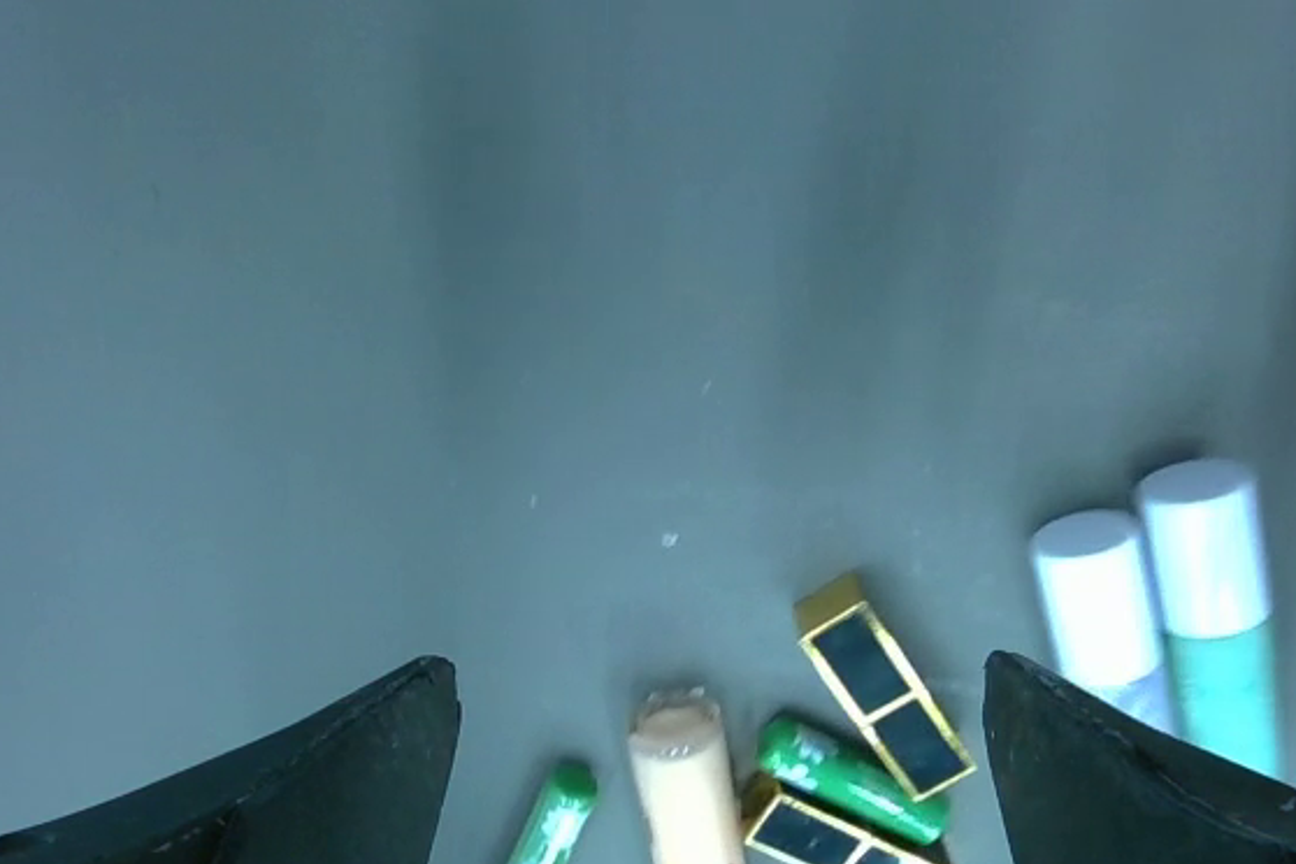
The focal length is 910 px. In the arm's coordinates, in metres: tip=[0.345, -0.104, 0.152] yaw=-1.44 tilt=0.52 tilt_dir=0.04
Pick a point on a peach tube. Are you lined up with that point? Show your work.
Peach tube: pixel (688, 811)
Where the gripper would land: (700, 467)
Offset right in the image: about -0.007 m
Offset up in the image: about -0.106 m
Image right, in the arm's axes = (cos(yaw), sin(yaw)) = (cos(-1.44), sin(-1.44)) = (0.130, -0.991)
Image up, in the arm's axes = (-sin(yaw), cos(yaw)) = (0.991, 0.130)
Move = offset right * image right + offset up * image up = -0.007 * (0.130, -0.991) + (-0.106) * (0.991, 0.130) = (-0.106, -0.007) m
Target = tip + move = (0.345, -0.104) + (-0.106, -0.007) = (0.239, -0.111) m
Length of the move = sqrt((-0.106)^2 + (-0.007)^2) = 0.106 m
Lined up (within 0.02 m)? 0.106 >= 0.02, so no
